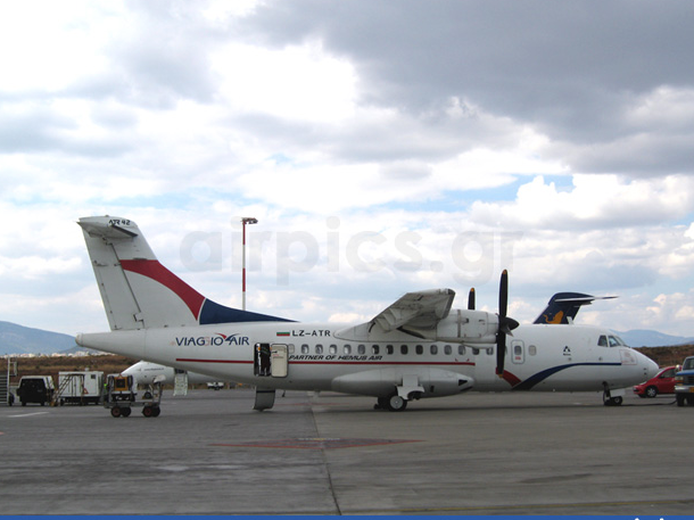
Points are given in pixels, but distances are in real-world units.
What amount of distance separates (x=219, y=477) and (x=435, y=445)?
554 cm

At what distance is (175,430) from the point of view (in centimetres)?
1876

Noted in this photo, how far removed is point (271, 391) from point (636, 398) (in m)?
20.4

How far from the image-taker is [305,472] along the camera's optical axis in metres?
10.7

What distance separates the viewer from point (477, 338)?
81.9 ft

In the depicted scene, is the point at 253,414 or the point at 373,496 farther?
the point at 253,414

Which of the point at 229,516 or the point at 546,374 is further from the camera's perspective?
the point at 546,374

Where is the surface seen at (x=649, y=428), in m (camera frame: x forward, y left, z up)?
(17.22, -7.72, -4.31)

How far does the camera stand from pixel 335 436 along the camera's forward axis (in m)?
16.9

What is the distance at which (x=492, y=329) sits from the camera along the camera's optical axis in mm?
24994

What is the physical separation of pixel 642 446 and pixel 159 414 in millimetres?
18001

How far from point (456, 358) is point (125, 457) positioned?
1596cm

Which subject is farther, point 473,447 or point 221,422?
point 221,422

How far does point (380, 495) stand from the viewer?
8.70 m

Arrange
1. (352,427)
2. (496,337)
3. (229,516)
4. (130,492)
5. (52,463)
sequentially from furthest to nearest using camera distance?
1. (496,337)
2. (352,427)
3. (52,463)
4. (130,492)
5. (229,516)

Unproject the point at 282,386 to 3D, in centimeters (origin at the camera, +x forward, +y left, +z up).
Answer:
(2588, 246, -484)

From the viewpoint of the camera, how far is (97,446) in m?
14.9

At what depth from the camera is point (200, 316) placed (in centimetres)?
2541

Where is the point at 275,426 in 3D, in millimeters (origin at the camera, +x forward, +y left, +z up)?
(19907, 2096, -4902)

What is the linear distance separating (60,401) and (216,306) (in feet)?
52.8

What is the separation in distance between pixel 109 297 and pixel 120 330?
1.26 metres

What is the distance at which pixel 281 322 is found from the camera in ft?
86.4

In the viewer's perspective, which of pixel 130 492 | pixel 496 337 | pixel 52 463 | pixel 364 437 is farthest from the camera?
pixel 496 337
